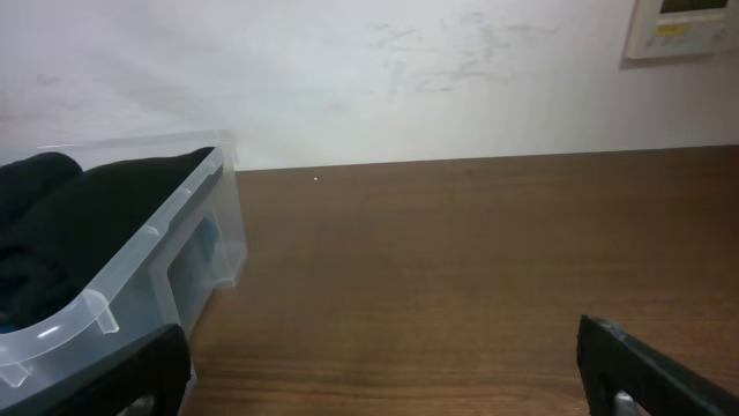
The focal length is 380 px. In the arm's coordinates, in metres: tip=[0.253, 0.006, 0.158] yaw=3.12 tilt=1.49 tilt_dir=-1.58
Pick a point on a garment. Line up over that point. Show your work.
Garment: at (75, 229)
Going straight down, the gripper lands: below the picture
Error right in the picture ≈ -0.189 m
Error up in the picture ≈ 0.131 m
Picture right, in the arm's axes = (cos(yaw), sin(yaw)) = (cos(3.12), sin(3.12)) = (-1.000, 0.022)
Picture up, in the arm's axes = (-sin(yaw), cos(yaw)) = (-0.022, -1.000)
Move = error right × picture right + error up × picture up = -0.189 × (-1.000, 0.022) + 0.131 × (-0.022, -1.000) = (0.186, -0.135) m
Goal = tip + move = (0.253, 0.006) + (0.186, -0.135) = (0.439, -0.129) m
Length of the move = √(0.186² + (-0.135)²) = 0.230 m
Lined up to begin with (within 0.02 m)? 0.230 ≥ 0.02, so no
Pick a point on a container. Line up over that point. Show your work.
Container: at (165, 266)
Going straight down, the gripper lands: below the picture
Error right in the picture ≈ -0.140 m
Error up in the picture ≈ 0.130 m
Picture right, in the arm's axes = (cos(yaw), sin(yaw)) = (cos(3.12), sin(3.12)) = (-1.000, 0.022)
Picture up, in the arm's axes = (-sin(yaw), cos(yaw)) = (-0.022, -1.000)
Move = error right × picture right + error up × picture up = -0.140 × (-1.000, 0.022) + 0.130 × (-0.022, -1.000) = (0.137, -0.133) m
Goal = tip + move = (0.253, 0.006) + (0.137, -0.133) = (0.390, -0.127) m
Length of the move = √(0.137² + (-0.133)²) = 0.191 m
Lined up to begin with (within 0.02 m)? 0.191 ≥ 0.02, so no
